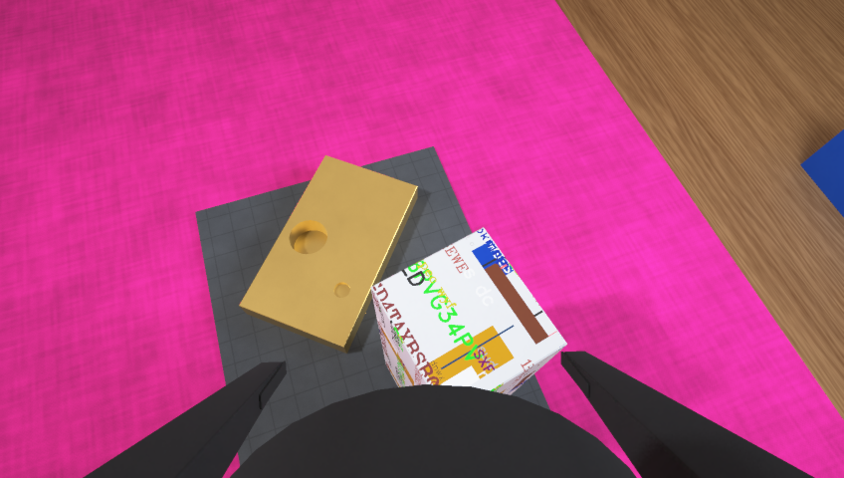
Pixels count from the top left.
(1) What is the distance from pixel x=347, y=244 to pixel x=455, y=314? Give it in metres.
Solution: 0.224 metres
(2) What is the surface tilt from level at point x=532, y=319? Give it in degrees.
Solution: 0 deg
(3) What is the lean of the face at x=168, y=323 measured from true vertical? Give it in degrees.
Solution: 90 deg
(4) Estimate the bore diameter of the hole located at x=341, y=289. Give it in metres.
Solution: 0.015 metres
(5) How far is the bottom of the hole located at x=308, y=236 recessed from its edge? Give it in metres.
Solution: 0.021 metres
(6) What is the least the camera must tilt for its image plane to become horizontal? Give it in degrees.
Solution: 26 deg
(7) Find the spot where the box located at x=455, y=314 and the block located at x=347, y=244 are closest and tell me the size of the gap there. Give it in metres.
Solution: 0.036 metres
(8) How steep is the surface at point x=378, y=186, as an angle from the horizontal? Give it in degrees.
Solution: 0 deg
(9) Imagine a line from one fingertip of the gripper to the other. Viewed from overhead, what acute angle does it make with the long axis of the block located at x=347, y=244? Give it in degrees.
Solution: 67 deg
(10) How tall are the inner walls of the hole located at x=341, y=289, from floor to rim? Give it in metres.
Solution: 0.005 metres
